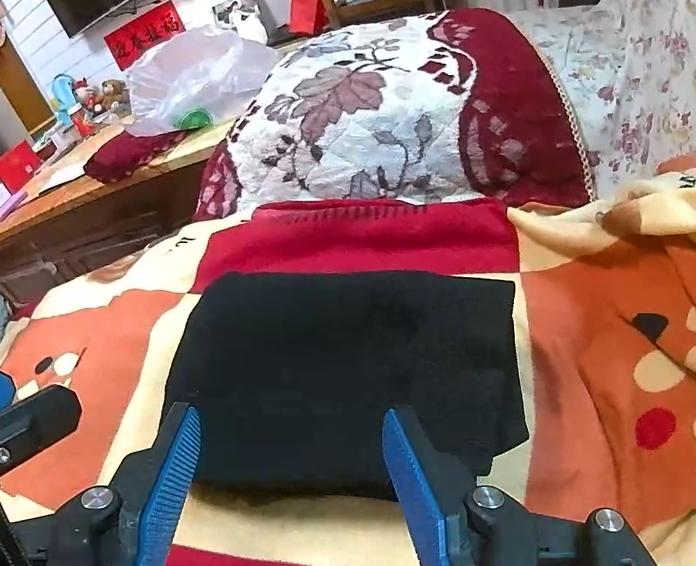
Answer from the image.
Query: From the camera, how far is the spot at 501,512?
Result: around 7.1 centimeters
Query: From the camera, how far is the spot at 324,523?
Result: around 22.5 centimeters
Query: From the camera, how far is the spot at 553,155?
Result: around 42.3 centimeters
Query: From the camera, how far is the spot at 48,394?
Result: around 11.7 centimeters
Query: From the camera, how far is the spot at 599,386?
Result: around 25.2 centimeters
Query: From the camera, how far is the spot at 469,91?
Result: around 45.7 centimeters
